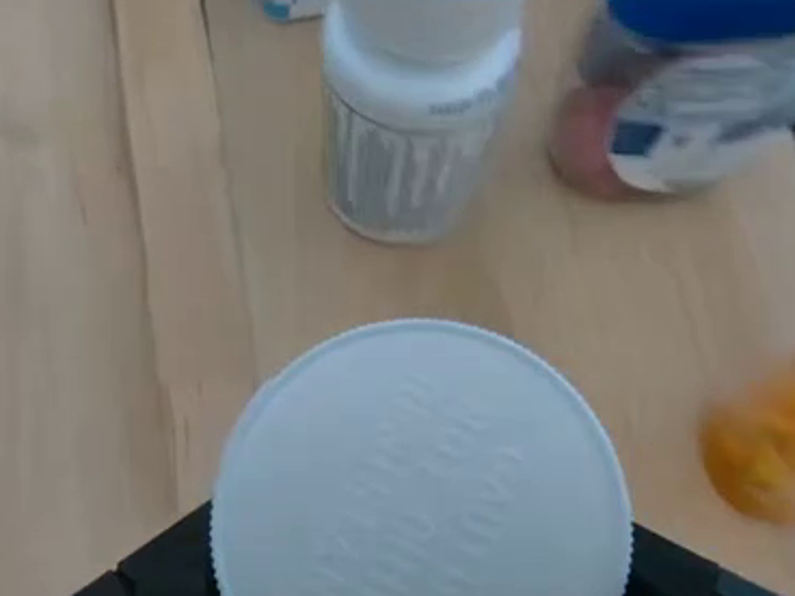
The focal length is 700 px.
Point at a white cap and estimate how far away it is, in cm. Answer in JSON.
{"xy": [420, 512], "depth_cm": 7.5}
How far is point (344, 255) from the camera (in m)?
0.226
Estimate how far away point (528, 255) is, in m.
0.227
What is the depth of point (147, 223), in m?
0.398
